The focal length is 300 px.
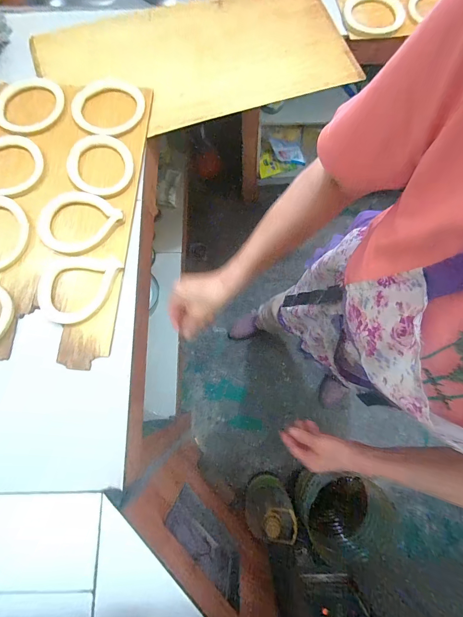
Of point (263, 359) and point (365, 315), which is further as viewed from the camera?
point (263, 359)

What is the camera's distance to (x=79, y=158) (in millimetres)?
702

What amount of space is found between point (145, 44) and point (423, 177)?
923 millimetres

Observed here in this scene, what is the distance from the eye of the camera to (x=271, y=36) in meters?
0.840

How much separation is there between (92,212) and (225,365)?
87.5cm

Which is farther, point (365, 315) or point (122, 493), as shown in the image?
point (122, 493)

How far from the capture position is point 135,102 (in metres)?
0.784

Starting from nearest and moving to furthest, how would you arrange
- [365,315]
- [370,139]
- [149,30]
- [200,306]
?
[370,139] → [365,315] → [200,306] → [149,30]

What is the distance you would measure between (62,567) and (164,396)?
0.515 m

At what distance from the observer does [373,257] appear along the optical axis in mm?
280

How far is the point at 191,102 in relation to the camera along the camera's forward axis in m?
0.771

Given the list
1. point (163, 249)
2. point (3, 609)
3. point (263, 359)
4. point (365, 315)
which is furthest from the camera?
point (263, 359)

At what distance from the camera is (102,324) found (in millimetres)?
626

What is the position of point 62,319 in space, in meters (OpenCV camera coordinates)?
(-0.349, 0.025, 0.631)

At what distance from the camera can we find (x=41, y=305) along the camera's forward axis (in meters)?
0.645

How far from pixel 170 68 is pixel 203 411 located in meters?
1.181

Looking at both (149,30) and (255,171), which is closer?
(149,30)

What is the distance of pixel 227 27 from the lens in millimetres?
830

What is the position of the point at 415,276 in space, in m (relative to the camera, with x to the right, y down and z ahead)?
(0.140, -0.023, 0.219)

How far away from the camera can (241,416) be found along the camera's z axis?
4.300 feet

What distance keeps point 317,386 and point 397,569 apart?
28.82 inches

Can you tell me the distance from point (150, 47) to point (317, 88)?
0.448m

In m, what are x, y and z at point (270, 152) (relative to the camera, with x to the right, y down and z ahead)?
(0.179, -0.691, 1.339)
